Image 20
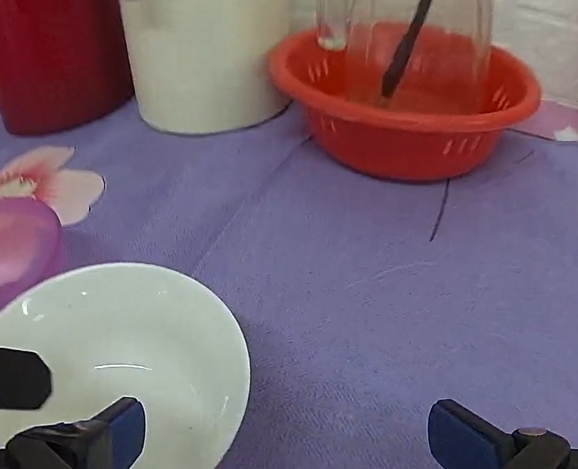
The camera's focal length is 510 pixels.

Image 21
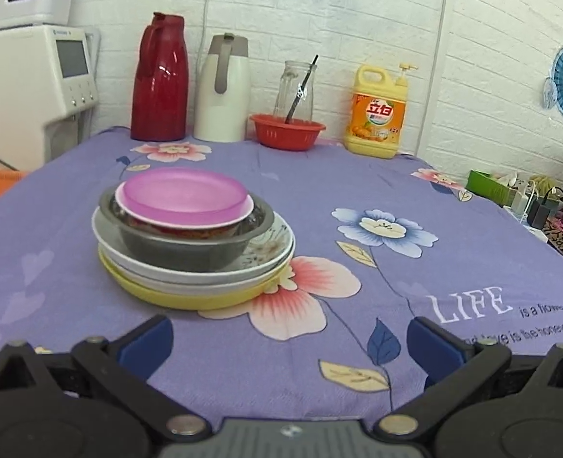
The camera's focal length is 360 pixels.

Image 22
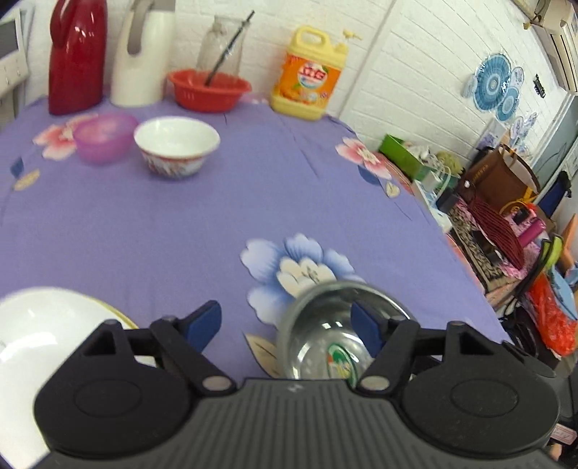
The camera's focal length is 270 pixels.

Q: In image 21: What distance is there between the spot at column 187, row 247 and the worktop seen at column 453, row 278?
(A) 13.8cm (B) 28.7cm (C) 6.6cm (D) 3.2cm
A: B
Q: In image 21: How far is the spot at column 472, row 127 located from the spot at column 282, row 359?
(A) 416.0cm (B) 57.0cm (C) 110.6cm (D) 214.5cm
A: C
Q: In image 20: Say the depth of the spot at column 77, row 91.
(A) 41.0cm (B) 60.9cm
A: A
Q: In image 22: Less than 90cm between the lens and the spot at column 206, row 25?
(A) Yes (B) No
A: A
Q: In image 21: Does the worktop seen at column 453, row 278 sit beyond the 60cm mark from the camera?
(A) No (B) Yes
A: A
